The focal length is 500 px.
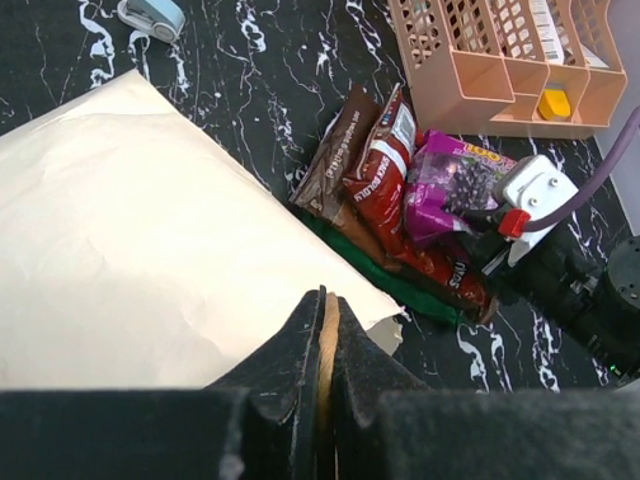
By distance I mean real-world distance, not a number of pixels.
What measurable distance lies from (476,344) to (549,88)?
1.248 feet

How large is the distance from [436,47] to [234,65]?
0.830 ft

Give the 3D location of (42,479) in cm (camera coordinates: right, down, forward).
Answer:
(-1.7, 1.4, 3.0)

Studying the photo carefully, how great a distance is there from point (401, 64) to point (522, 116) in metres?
0.180

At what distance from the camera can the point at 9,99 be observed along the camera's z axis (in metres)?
0.458

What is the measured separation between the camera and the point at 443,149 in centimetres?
53.2

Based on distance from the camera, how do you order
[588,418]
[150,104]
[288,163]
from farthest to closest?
[288,163]
[150,104]
[588,418]

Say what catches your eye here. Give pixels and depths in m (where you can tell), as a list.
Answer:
- large tan kraft paper bag [100, 249]
- blue stapler [151, 10]: 0.501 m

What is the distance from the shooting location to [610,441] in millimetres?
30

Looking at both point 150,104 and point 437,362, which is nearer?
point 150,104

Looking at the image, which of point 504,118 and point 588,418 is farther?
point 504,118

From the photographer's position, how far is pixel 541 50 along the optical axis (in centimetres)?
64.7

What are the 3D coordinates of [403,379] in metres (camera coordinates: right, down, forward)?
(0.014, 0.023, 0.084)

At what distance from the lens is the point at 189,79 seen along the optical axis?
1.752 feet

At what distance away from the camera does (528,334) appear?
620 millimetres

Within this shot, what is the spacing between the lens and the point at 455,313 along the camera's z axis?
1.840 feet

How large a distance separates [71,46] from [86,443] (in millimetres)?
556

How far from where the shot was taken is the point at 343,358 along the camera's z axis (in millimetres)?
94
